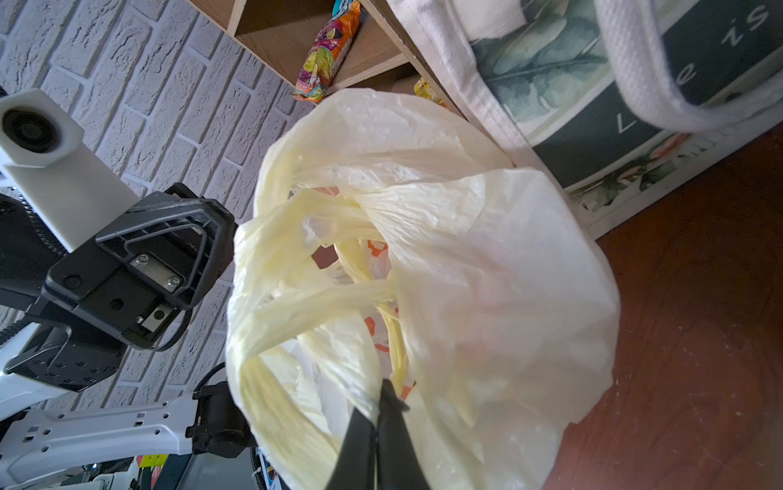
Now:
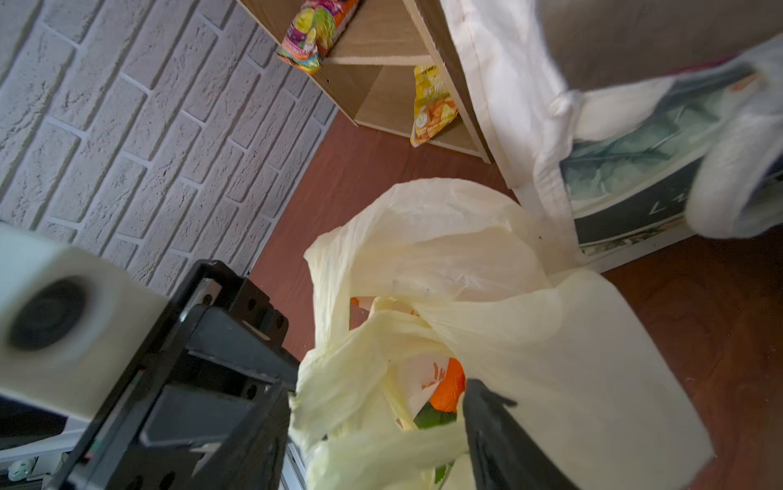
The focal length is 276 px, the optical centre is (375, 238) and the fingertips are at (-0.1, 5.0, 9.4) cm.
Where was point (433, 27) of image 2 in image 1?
[396, 25]
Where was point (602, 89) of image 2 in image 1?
out of view
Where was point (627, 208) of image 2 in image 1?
[587, 126]
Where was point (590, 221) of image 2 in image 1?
[554, 149]
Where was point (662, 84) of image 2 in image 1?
out of view
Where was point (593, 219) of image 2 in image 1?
[556, 145]
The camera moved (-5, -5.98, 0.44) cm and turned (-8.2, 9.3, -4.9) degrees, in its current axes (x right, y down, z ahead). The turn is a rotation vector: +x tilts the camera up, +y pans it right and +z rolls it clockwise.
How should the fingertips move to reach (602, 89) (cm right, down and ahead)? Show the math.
Same point in image 1: out of view, so can't triangulate
Estimated depth ≈ 8.9 cm
Right of the camera ≈ 7.4 cm
Down from the camera ≈ -4.5 cm
Offset = (right, down, depth) - fingertips = (7.4, -4.5, 8.9) - (-0.1, 5.0, 9.4) = (7.5, -9.5, -0.5) cm
Between the fingers? no
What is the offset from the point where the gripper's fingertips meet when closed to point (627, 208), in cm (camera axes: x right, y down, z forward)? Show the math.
Same point in image 1: (587, 126)
Lens distortion: small
Without the rotation = (587, 126) rotated by (8.2, -9.3, 4.9) degrees = (543, 109)
Disparity in y = 109 - 208 = -99 px
Pixels from centre = 109 - 238 = -129 px
Depth = (focal length * move down - pixels from centre * move ahead) / disparity = (276 * (-5.98) - (-129) * 0.44) / (-99) = (-1650.48 - (-56.76)) / (-99) = -1593.72 / (-99) = 16.1 cm
Right of the camera ≈ 14.8 cm
Down from the camera ≈ -1.6 cm
Offset = (right, down, depth) - fingertips = (14.8, -1.6, 16.1) - (-0.1, 5.0, 9.4) = (14.9, -6.6, 6.7) cm
Between the fingers? no
